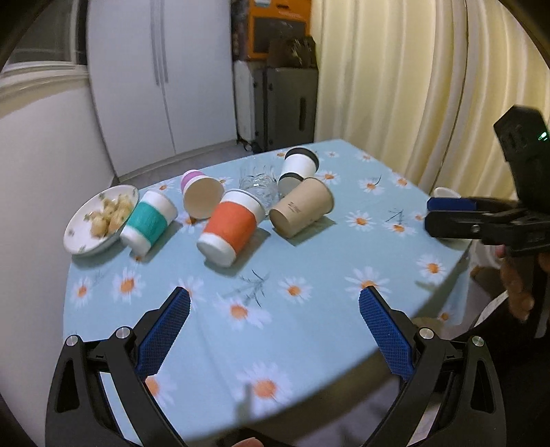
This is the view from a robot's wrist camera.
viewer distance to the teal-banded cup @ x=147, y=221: 28.2 cm
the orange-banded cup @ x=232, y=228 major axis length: 10.8 cm
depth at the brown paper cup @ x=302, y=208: 30.2 cm
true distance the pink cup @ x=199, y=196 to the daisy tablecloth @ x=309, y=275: 21.3 cm
